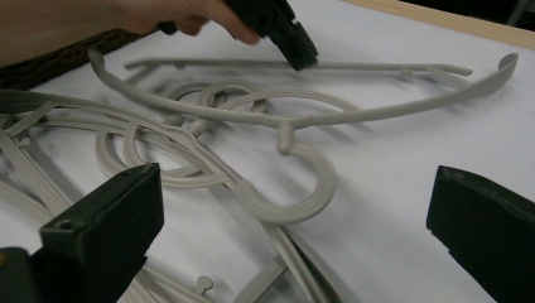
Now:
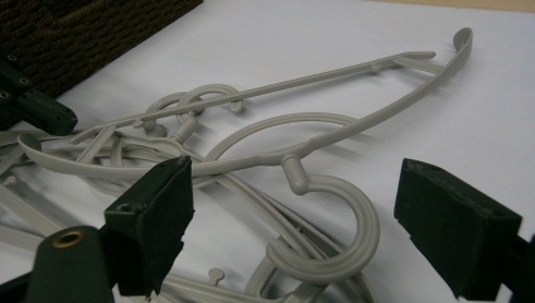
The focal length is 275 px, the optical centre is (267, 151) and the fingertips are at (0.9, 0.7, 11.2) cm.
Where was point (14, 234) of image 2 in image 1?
[15, 195]
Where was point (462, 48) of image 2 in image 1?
[503, 68]
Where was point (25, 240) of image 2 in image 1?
[25, 203]
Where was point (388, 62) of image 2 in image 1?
[420, 69]
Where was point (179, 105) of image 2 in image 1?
[202, 96]
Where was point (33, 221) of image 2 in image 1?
[34, 185]
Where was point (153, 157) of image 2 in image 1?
[165, 144]
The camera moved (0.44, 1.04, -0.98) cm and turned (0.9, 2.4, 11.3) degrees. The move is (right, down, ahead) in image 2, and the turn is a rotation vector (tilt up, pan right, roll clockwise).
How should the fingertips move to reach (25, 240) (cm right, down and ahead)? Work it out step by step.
Match in image 1: (25, 203)
Lens distortion: small
Without the rotation = (25, 203) rotated by (-0.9, -2.4, -11.3) degrees = (19, 259)
Shift in y = 259 - 240 = 19 px
Pixels from centre = 259 - 151 = 108 px
Depth = (focal length * move down - pixels from centre * move ahead) / shift = (275 * 1.04 - 108 * (-0.98)) / 19 = (286 - (-105.84)) / 19 = 391.84 / 19 = 20.6 cm
Right of the camera = (x - centre x) * depth / focal length = (25 - 267) * 20.6 / 275 = -18.1 cm
Down from the camera = (y - centre y) * depth / focal length = (240 - 151) * 20.6 / 275 = 6.7 cm
Offset = (right, down, depth) - fingertips = (-18.1, 6.7, 20.6) - (0.9, 0.7, 11.2) = (-19.0, 6.0, 9.4) cm
Is that point where the fingertips would close? no
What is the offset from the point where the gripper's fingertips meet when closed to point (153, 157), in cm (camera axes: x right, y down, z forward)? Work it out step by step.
Match in image 1: (165, 144)
Lens distortion: small
Without the rotation = (165, 144) rotated by (-0.9, -2.4, -11.3) degrees = (153, 170)
Shift in y = 170 - 157 = 13 px
Pixels from centre = 170 - 151 = 19 px
Depth = (focal length * move down - pixels from centre * move ahead) / shift = (275 * 1.04 - 19 * (-0.98)) / 13 = (286 - (-18.62)) / 13 = 304.62 / 13 = 23.4 cm
Right of the camera = (x - centre x) * depth / focal length = (153 - 267) * 23.4 / 275 = -9.7 cm
Down from the camera = (y - centre y) * depth / focal length = (157 - 151) * 23.4 / 275 = 0.5 cm
Offset = (right, down, depth) - fingertips = (-9.7, 0.5, 23.4) - (0.9, 0.7, 11.2) = (-10.6, -0.2, 12.2) cm
Is that point where the fingertips would close? no
